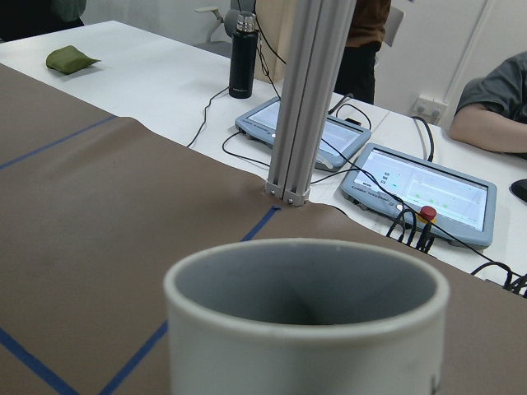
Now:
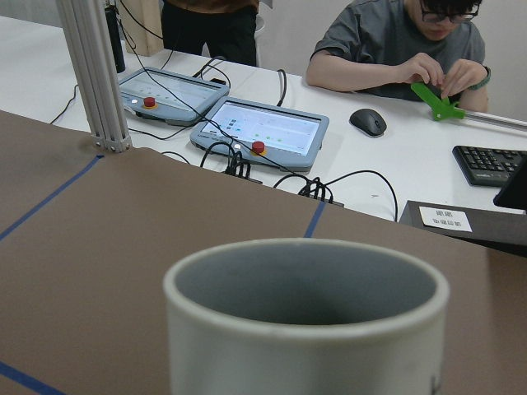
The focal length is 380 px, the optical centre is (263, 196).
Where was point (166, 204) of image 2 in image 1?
hidden
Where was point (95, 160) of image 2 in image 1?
[271, 212]
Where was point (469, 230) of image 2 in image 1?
out of view
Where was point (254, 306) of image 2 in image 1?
moved
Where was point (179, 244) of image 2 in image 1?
hidden
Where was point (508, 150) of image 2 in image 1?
out of view
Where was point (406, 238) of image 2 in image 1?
out of view
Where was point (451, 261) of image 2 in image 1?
out of view
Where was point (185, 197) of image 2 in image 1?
hidden
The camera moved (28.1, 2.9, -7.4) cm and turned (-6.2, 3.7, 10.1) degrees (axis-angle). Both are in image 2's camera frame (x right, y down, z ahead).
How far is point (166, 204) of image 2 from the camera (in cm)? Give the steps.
In image 1: hidden, so can't triangulate
Depth ≈ 61.0 cm
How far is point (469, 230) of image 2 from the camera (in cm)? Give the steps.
In image 1: out of view, so can't triangulate
Depth ≈ 67.5 cm
